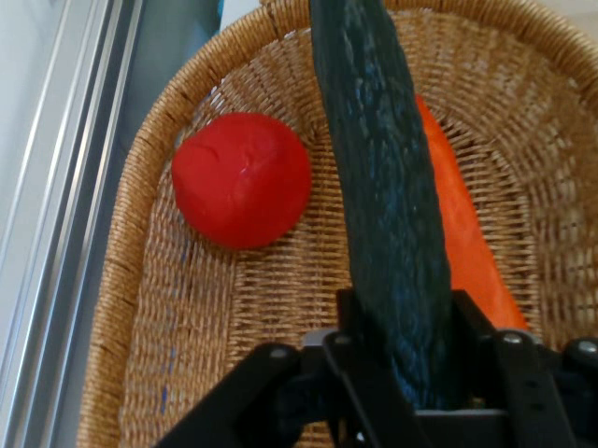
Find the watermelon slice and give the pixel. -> I don't see the watermelon slice anywhere in the frame.
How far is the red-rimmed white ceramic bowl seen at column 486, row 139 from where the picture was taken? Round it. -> I can't answer that: there isn't a red-rimmed white ceramic bowl in the photo.
How much farther from the camera is the spot at pixel column 179, row 298 than the orange carrot seen at column 462, row 242? Round it. -> roughly 5 centimetres
Which lies at a shorter distance from the camera: the spot at pixel column 301, row 321 or the cucumber seen at column 384, row 206? -> the cucumber seen at column 384, row 206
Can the camera see the basket right now? Write 1 for yes and 0 for no. -> 1
